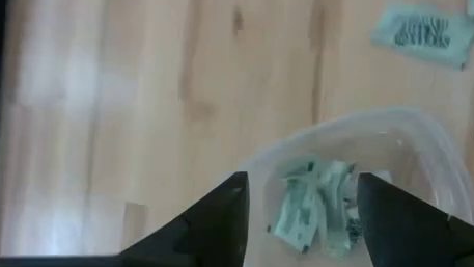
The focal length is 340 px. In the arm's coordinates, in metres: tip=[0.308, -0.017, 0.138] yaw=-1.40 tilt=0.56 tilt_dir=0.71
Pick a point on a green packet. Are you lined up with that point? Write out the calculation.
Green packet: at (430, 33)
Spot straight below the gripper: (343, 179)
Gap right in the image ≈ 0.058 m
Gap up in the image ≈ 0.094 m
Image right, in the arm's axes = (cos(yaw), sin(yaw)) = (cos(-1.40), sin(-1.40)) = (0.170, -0.985)
Image up, in the arm's axes = (-sin(yaw), cos(yaw)) = (0.985, 0.170)
Move = gap right * image right + gap up * image up = 0.058 * (0.170, -0.985) + 0.094 * (0.985, 0.170) = (0.102, -0.041) m
New position = tip + move = (0.308, -0.017) + (0.102, -0.041) = (0.410, -0.058) m
Length of the move = sqrt(0.102^2 + (-0.041)^2) = 0.110 m
Lined up (within 0.02 m)? 0.110 >= 0.02, so no
